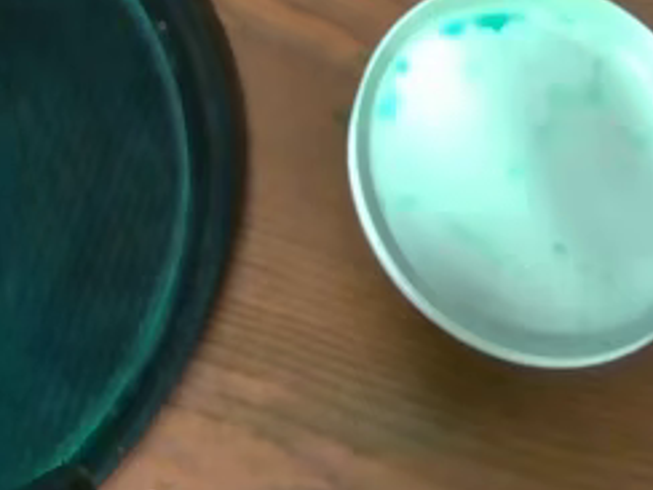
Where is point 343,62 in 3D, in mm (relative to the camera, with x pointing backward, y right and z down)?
(-410, 9, -85)

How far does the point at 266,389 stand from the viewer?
362mm

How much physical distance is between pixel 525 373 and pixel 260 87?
0.174 meters

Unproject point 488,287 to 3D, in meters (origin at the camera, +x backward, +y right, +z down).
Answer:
(-0.381, 0.072, 0.019)

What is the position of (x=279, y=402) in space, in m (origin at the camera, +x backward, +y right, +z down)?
(-0.362, -0.017, 0.063)

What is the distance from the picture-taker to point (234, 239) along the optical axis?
1.238 ft

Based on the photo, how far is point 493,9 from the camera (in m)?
0.407

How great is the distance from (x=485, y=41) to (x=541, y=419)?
0.586ft

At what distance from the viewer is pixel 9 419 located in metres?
0.345

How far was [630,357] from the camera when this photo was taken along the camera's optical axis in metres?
0.391

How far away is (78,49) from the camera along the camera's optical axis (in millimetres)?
388

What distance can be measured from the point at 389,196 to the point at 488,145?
55 millimetres

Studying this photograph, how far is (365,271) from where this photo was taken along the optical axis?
383 millimetres

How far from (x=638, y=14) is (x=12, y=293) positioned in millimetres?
330

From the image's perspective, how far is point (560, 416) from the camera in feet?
1.239

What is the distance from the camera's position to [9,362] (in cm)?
35.0

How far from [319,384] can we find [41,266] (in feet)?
0.378

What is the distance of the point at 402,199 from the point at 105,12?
0.148 meters
